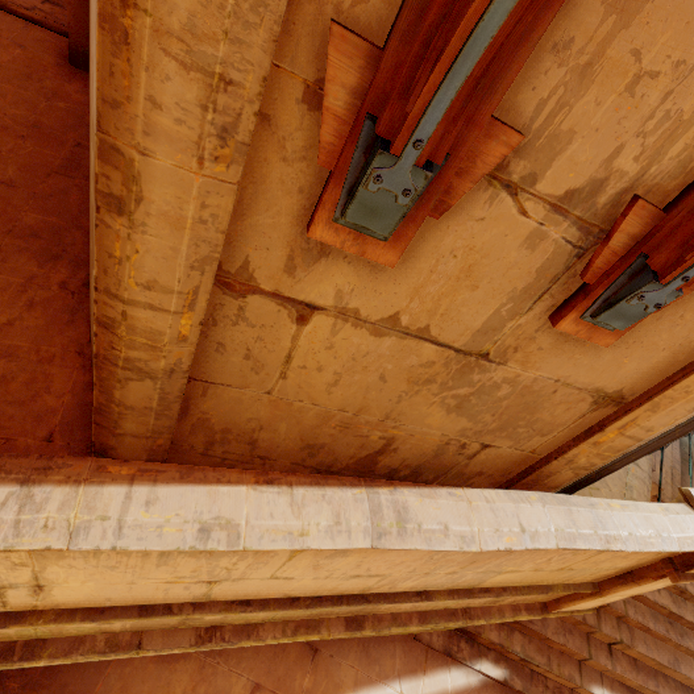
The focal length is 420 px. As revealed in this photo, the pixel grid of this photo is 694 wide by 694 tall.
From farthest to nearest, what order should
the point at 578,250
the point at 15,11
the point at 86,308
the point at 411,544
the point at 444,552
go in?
1. the point at 15,11
2. the point at 86,308
3. the point at 444,552
4. the point at 411,544
5. the point at 578,250

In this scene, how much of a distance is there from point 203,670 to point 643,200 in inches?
179

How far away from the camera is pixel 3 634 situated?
2.35 meters

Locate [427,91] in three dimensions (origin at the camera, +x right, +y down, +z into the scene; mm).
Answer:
(182, -572, 965)

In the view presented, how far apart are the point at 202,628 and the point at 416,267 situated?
115 inches

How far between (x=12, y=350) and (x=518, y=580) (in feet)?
13.3

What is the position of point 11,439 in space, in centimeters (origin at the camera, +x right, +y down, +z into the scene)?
(-206, 57, 263)

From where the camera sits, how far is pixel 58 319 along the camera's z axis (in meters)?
3.30

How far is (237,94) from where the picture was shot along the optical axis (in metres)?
1.02

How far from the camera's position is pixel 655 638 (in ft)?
18.1

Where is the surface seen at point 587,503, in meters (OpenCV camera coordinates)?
(1.58, 1.03, 2.67)

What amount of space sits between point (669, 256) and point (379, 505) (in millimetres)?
1549

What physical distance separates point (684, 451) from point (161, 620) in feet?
28.9

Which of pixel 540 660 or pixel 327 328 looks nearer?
pixel 327 328

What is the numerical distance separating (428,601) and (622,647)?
4.40m

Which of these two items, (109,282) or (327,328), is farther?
(327,328)

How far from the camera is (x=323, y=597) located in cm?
272

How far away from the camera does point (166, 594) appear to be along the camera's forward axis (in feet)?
7.29

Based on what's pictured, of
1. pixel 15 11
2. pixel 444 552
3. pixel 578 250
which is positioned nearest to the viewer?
pixel 578 250

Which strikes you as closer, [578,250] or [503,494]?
[578,250]

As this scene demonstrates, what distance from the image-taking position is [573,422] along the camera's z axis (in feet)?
7.54

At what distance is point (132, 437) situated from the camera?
206 cm

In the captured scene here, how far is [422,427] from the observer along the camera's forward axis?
228 cm
